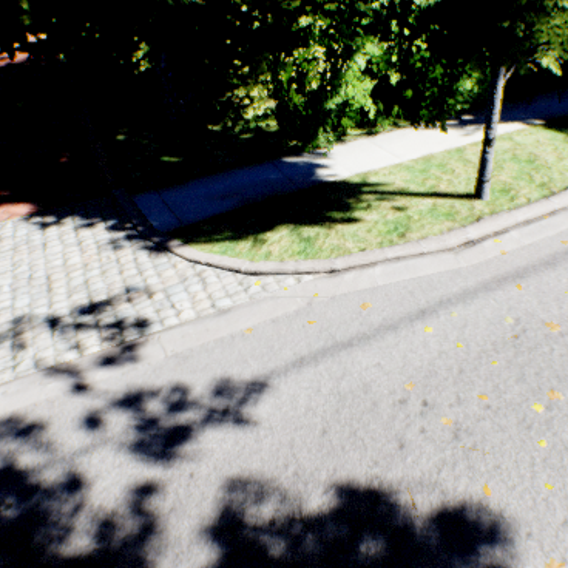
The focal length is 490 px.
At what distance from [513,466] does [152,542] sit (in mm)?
2372

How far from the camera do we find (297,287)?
5.06 metres

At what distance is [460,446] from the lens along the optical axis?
133 inches

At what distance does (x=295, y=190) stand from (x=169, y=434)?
387 centimetres

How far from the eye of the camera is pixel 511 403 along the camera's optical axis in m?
3.62

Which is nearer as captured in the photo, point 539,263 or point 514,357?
point 514,357

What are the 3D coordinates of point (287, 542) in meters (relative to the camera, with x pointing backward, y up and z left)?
(-3.04, -1.57, -0.04)

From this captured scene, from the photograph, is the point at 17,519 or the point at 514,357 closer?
the point at 17,519

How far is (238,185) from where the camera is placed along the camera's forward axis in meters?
6.96

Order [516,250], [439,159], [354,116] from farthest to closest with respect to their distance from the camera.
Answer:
[354,116], [439,159], [516,250]

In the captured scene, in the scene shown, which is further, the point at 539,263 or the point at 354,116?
the point at 354,116

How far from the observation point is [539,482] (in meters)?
3.11

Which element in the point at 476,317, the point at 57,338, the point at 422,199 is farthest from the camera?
the point at 422,199

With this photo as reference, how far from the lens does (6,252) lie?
6216 millimetres

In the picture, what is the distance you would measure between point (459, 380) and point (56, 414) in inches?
125

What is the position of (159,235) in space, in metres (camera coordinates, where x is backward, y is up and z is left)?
(-6.05, 0.59, 1.45)

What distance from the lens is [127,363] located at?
445cm

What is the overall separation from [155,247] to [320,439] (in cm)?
330

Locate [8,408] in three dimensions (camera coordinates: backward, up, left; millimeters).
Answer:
(-4183, -984, 2164)

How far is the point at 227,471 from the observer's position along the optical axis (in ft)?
11.4

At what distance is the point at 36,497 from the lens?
3.51 m

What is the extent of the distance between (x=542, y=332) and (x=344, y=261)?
2039 mm

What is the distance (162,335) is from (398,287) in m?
2.31
